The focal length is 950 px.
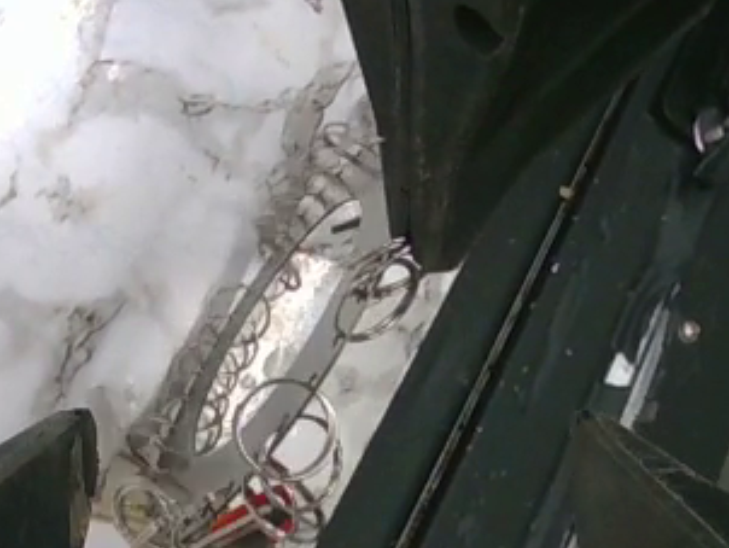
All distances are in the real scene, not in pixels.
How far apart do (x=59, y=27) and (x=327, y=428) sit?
17.3 cm

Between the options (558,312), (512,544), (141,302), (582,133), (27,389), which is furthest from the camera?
(582,133)

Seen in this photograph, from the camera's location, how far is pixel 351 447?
35.7 cm

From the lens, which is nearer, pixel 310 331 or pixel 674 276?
pixel 310 331

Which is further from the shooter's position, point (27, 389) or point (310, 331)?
point (310, 331)

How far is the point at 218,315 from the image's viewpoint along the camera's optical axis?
0.343 metres

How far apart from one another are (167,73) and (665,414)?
0.258 meters

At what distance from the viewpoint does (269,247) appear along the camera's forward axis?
1.169 feet

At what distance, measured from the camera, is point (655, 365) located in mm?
424

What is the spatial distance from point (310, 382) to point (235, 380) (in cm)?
2.9

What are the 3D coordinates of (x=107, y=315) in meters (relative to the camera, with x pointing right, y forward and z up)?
(-0.089, 0.326, -0.014)

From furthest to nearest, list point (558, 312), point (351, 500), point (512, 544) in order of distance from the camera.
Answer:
point (558, 312) → point (512, 544) → point (351, 500)

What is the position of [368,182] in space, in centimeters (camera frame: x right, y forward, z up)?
(0.1, 38.0, 3.6)

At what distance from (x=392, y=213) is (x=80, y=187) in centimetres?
17.1

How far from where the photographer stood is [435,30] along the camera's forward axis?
0.466ft

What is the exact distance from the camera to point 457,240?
19.7 cm

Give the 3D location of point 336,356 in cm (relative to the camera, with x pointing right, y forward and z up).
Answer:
(-1.1, 36.1, -3.2)

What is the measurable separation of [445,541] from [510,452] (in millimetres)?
47

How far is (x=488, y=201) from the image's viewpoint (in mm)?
194

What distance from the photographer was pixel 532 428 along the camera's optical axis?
1.298ft

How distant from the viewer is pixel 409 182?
18.1 centimetres

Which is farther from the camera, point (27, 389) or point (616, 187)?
point (616, 187)

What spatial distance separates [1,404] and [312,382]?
110 mm
